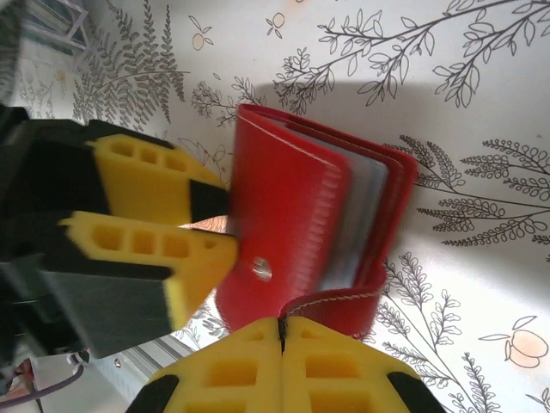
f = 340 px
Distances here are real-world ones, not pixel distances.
Point (498, 187) lies at a distance from point (488, 361) of about 0.06m.
Measured in 3D, the distance from point (30, 80) to point (500, 62) is 0.39m.
Measured from the camera, point (498, 187) is 0.10m away.
Behind point (488, 361), at a greater camera distance, sits point (41, 108), by 0.21m.
Relative to point (362, 278), point (30, 80) is further back by 0.21m.
